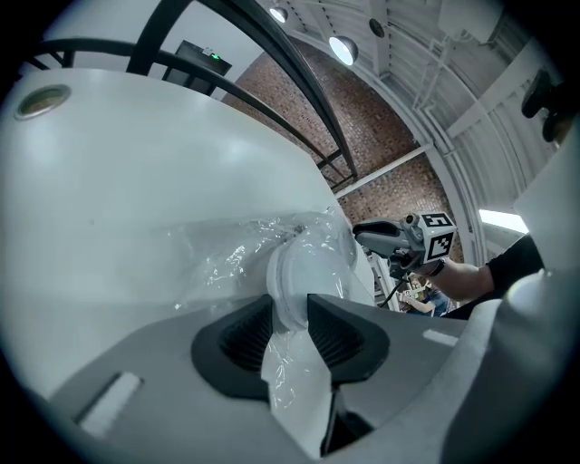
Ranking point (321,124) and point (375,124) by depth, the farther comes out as point (321,124).
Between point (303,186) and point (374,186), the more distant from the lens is point (374,186).
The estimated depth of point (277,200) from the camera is 0.7ft.
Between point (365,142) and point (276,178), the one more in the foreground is point (276,178).
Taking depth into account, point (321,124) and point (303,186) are 11.3ft apart.
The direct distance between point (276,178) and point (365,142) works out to 10.3ft.
